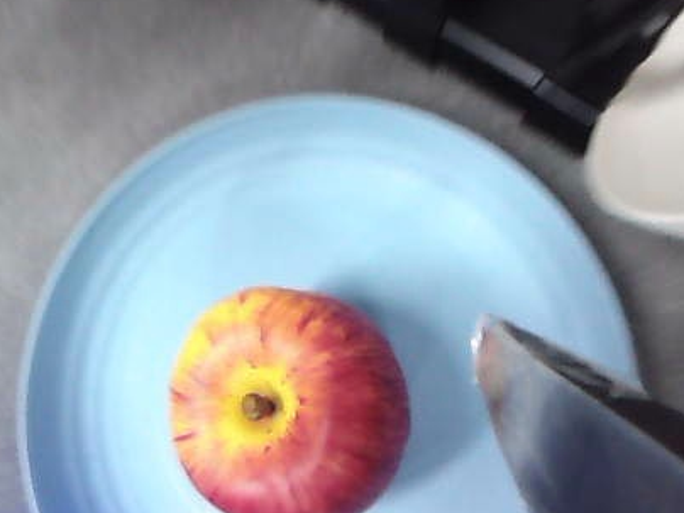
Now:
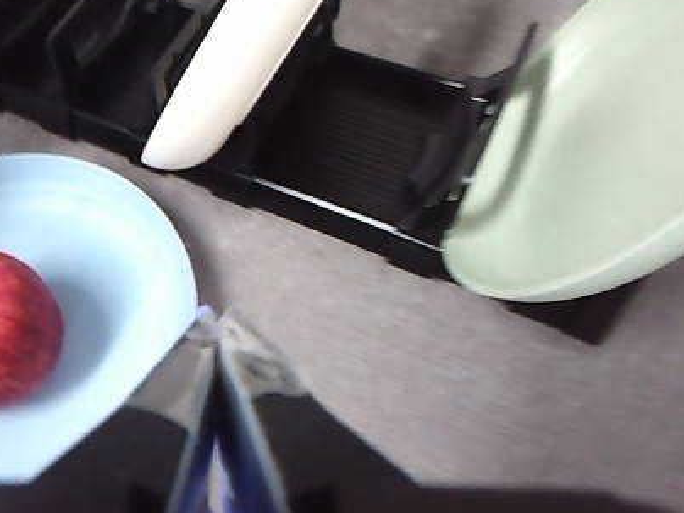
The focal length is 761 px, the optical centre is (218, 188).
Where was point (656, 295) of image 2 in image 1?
out of view
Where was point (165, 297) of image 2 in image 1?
hidden
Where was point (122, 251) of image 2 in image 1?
[505, 280]
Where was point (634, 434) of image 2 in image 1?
out of view
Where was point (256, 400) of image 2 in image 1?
on the gripper
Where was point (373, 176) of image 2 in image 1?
out of view
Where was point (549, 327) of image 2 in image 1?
out of view
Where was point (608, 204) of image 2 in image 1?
out of view
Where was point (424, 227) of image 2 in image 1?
out of view
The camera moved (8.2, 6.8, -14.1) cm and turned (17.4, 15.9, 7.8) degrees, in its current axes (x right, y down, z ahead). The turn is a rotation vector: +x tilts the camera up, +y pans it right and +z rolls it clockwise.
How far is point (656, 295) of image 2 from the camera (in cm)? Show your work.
In image 1: out of view, so can't triangulate
Depth by eye ≈ 35.8 cm
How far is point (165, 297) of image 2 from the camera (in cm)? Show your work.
In image 1: hidden, so can't triangulate
Depth by eye ≈ 37.0 cm
